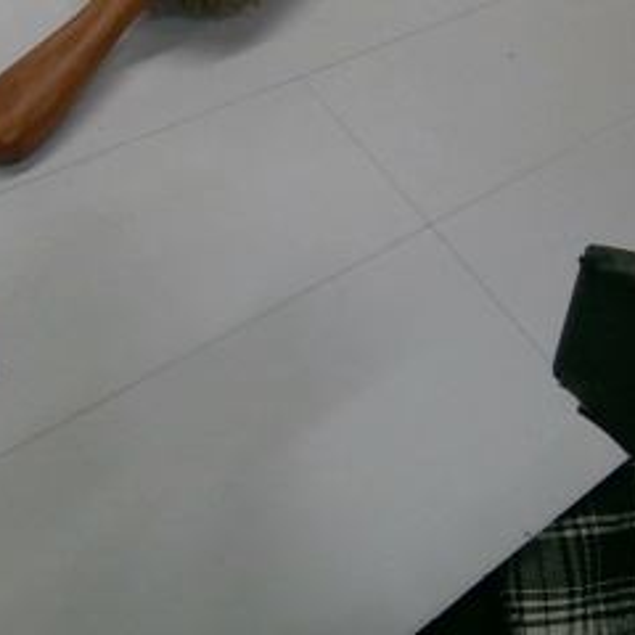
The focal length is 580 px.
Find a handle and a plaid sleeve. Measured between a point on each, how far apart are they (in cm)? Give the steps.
Handle: pixel (19, 109), depth ≈ 21.7 cm
Plaid sleeve: pixel (625, 572), depth ≈ 17.8 cm
Offset across the image ≈ 25.8 cm
Depth offset = 21.7 - 17.8 = 3.9 cm
Distance = √(offset across the image² + depth offset²) = √(25.8² + 3.9²) = 26.1 cm
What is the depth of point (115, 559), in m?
0.166
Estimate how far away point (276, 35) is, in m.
0.271
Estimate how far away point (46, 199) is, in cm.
21.8
